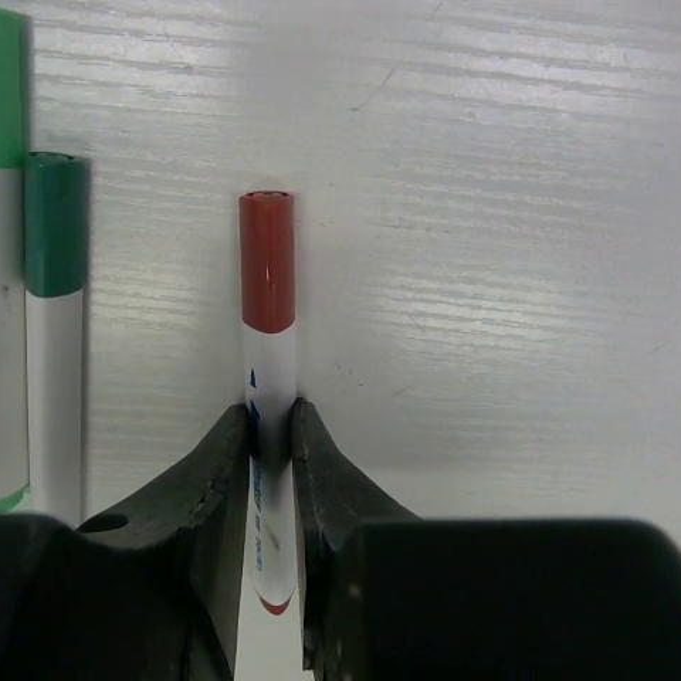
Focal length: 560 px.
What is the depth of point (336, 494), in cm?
8.6
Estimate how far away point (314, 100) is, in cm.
11.5
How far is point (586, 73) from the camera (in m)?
0.11
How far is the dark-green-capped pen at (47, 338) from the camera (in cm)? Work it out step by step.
Physical span ~ 1.2 cm
Edges: (27, 338), (81, 338)
Apparent span = 81 - 27 = 54 px
Distance from the camera = focal length * physical span / apparent span = 560 * 1.2 / 54 = 12.4 cm
